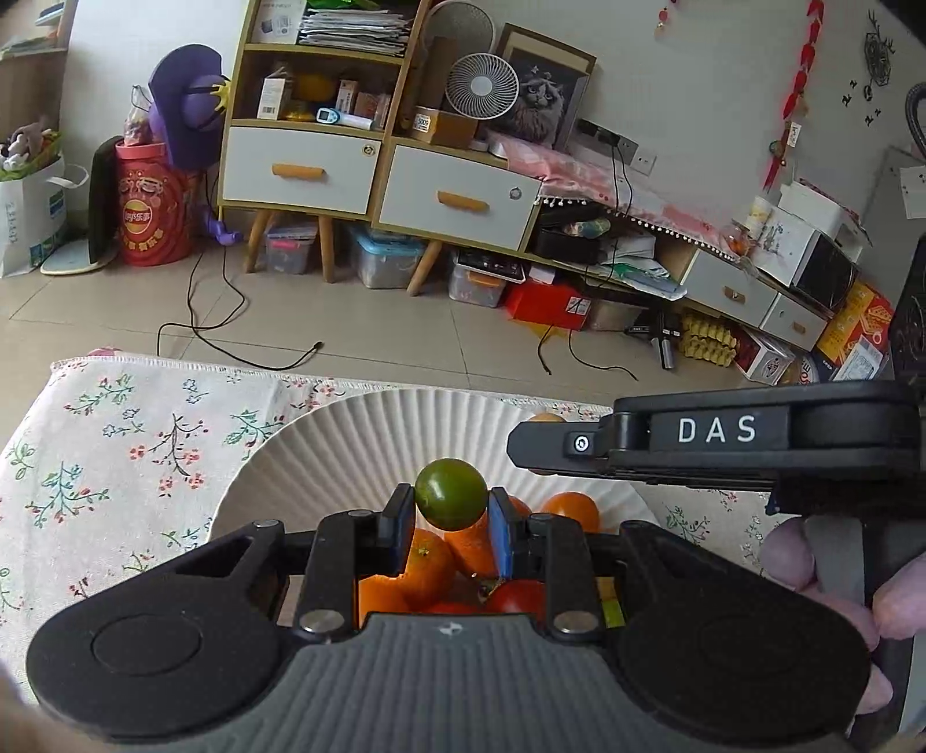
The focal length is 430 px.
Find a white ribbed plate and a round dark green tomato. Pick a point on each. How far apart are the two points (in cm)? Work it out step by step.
White ribbed plate: pixel (342, 456), depth ≈ 19.0 cm
Round dark green tomato: pixel (451, 492), depth ≈ 13.8 cm
Offset in the image plane ≈ 4.9 cm
Depth offset = 19.0 − 13.8 = 5.2 cm
Total distance = √(offset in the image plane² + depth offset²) = √(4.9² + 5.2²) = 7.1 cm
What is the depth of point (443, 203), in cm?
88.2
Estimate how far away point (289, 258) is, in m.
0.962
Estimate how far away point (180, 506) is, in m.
0.173
